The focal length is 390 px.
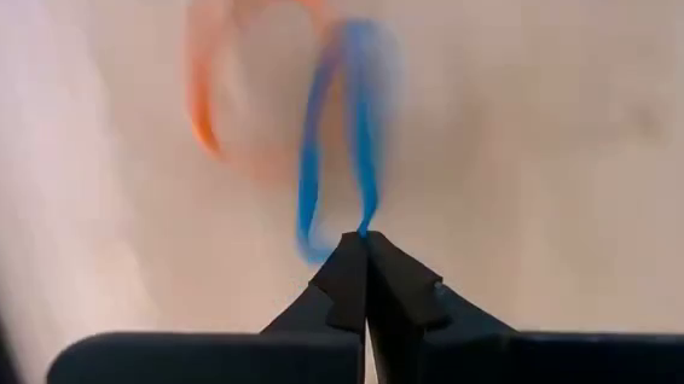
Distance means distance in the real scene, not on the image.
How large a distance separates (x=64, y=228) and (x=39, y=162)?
0.025 metres

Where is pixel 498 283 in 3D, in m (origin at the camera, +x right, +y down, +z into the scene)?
(0.058, 0.034, 0.147)

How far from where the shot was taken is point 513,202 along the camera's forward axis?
0.138 metres

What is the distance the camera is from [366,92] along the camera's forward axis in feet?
0.413

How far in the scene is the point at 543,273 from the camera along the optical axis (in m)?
0.147

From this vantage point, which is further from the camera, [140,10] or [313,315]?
[140,10]

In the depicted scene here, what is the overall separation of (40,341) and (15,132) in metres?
0.083

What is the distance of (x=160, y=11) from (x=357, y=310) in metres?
0.109

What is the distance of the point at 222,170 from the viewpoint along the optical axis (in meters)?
0.132

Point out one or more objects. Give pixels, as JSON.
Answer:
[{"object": "orange band", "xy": [203, 100]}, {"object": "blue rubber band", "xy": [341, 137]}]

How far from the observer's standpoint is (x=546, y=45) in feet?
0.405

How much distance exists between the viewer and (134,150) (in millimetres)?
129

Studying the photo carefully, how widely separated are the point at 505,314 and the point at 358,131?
0.091 m

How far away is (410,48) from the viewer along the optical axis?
0.123 metres

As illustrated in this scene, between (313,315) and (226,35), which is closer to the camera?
(313,315)

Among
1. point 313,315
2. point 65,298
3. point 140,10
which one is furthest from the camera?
point 65,298

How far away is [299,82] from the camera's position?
0.125 metres

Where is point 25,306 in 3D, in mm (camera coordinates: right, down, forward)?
(-121, 44, 145)
